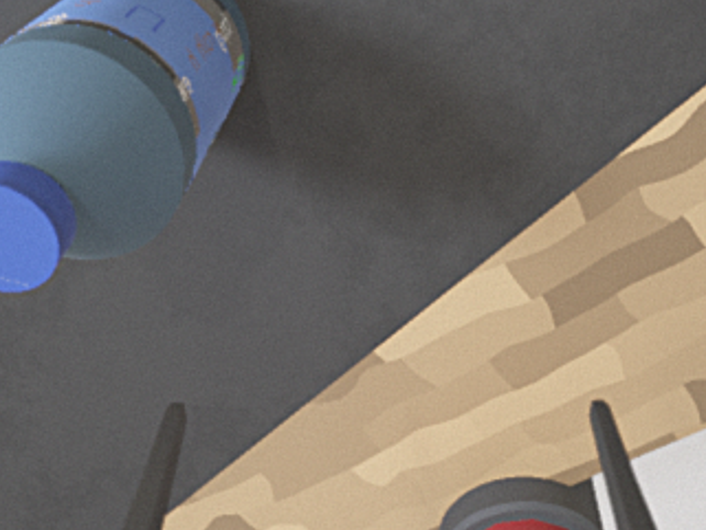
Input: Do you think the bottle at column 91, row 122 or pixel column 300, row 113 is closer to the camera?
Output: The bottle at column 91, row 122 is closer.
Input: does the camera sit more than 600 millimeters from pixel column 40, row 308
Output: no
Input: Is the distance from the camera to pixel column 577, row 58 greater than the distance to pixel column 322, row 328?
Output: no
